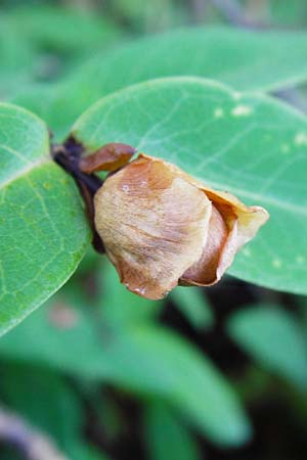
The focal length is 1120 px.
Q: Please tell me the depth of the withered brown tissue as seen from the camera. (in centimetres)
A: 14.3 centimetres
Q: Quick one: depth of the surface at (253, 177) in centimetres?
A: 16.7 centimetres
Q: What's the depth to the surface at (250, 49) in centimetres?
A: 21.0 centimetres
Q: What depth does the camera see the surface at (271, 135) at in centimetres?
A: 16.9 centimetres
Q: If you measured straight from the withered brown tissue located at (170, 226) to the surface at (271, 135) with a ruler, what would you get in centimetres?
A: 3.3 centimetres
